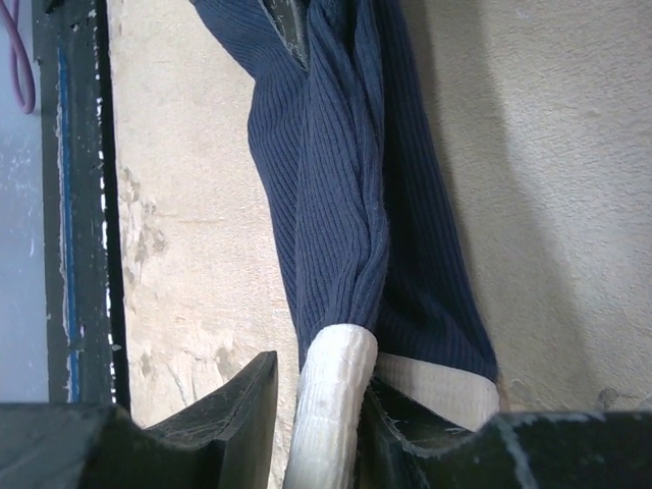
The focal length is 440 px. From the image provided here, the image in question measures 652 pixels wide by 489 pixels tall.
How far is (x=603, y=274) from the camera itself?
0.107 m

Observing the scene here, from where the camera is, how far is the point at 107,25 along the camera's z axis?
12.42 inches

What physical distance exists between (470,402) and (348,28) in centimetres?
10.9

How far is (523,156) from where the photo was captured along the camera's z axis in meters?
0.120

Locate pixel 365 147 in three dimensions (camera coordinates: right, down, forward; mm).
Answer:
(10, -25, 116)

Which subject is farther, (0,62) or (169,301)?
(0,62)

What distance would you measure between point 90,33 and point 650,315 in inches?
14.85

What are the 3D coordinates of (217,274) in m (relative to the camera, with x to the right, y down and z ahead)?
(-0.052, 0.015, 0.212)

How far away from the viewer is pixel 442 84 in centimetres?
13.7

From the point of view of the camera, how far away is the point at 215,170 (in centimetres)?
21.5

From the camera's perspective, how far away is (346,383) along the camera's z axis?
0.295 ft

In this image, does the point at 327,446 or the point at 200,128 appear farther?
the point at 200,128

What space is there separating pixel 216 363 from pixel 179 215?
0.082m

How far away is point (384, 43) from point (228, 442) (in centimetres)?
11.9

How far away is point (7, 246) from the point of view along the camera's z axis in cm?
44.0

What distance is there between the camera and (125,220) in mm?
281

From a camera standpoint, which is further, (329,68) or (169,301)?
(169,301)

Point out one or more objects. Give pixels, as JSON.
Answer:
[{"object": "cream band", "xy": [334, 391]}]
